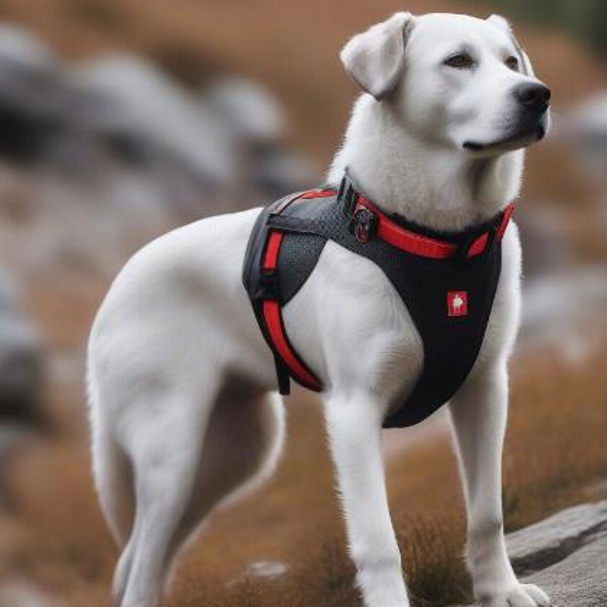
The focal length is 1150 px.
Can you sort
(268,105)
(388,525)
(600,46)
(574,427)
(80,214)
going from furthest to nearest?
1. (600,46)
2. (268,105)
3. (80,214)
4. (574,427)
5. (388,525)

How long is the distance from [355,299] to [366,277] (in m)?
0.09

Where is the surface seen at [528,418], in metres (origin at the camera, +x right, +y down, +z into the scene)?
(1.42, 0.73, 7.24)

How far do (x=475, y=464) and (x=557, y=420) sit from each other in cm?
278

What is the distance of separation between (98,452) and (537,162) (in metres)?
22.5

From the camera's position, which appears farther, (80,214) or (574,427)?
(80,214)

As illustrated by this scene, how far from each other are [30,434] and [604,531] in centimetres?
963

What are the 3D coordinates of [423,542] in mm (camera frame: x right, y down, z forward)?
(520, 1038, 5025)

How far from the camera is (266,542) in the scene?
6.82m

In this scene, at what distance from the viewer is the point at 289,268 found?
4334 mm

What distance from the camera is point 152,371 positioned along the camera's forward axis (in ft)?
15.8

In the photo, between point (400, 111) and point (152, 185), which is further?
point (152, 185)

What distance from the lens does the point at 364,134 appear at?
4.24m

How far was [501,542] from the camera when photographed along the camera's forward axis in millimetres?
4199

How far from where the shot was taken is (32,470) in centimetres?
1268

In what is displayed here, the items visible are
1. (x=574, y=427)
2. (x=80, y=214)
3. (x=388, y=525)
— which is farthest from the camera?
(x=80, y=214)

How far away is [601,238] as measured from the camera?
2423cm

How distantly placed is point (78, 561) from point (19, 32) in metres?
12.4

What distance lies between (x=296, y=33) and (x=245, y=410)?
2418cm

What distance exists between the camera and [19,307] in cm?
1550

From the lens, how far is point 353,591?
5.03 metres

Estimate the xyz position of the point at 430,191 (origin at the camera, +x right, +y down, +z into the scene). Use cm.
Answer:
(45, -40, 404)

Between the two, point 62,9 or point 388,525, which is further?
point 62,9
